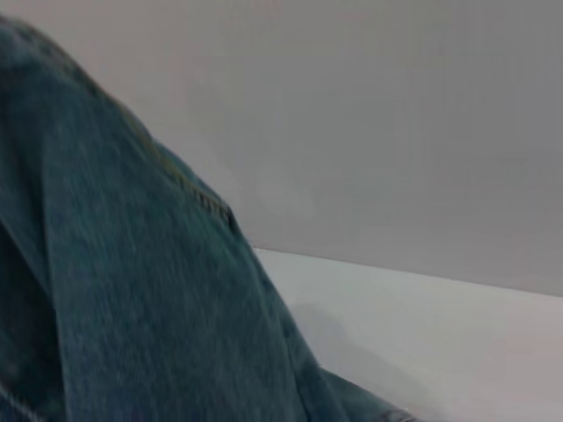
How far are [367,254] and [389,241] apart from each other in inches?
1.13

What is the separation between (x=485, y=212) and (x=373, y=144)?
0.086 metres

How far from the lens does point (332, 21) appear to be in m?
0.342

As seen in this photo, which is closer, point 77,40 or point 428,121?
point 428,121

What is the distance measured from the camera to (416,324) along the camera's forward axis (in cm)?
35.9

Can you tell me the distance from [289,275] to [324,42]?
19.9 cm

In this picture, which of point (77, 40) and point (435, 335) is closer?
point (435, 335)

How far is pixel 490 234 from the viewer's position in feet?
1.149

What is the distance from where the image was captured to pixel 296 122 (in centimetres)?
40.4

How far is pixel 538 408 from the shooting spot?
10.84 inches

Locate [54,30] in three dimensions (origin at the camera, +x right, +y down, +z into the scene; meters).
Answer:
(-0.231, -0.181, 0.534)

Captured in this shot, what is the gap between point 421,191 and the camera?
366 millimetres

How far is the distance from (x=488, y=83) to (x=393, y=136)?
0.073m

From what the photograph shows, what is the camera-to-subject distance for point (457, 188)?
347 millimetres

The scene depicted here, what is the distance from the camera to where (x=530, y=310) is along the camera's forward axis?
0.341 meters

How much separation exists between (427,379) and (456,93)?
168 mm

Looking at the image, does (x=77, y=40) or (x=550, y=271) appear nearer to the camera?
(x=550, y=271)

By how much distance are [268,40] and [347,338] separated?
0.216 meters

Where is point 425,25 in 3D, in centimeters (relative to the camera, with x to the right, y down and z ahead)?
(7.9, -10.7, 30.7)

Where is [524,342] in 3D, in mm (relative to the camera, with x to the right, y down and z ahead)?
(140, 77, 318)

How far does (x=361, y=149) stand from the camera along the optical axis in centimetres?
37.9
